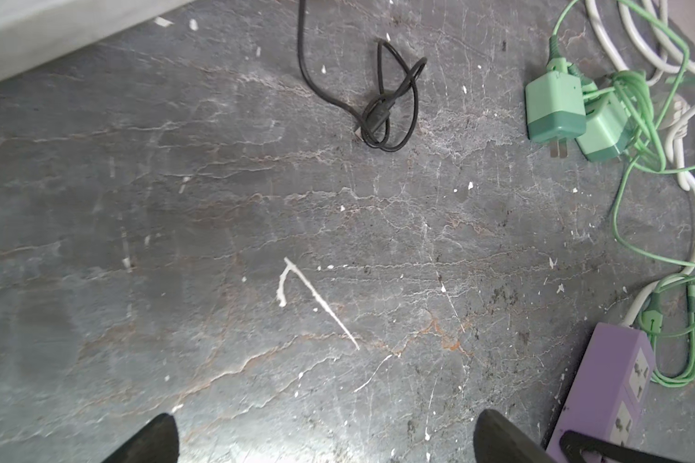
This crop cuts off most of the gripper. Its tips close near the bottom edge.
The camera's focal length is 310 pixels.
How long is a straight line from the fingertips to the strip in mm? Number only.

284

